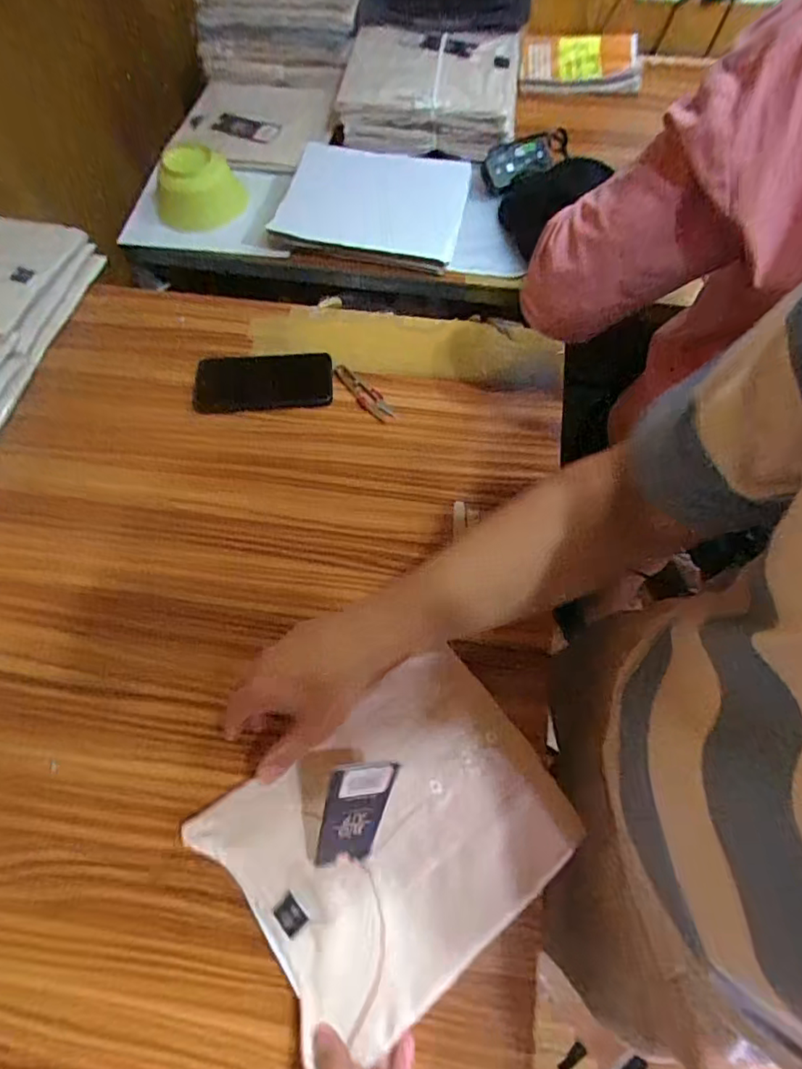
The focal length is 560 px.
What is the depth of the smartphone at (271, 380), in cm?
68.7
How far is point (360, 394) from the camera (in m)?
0.683
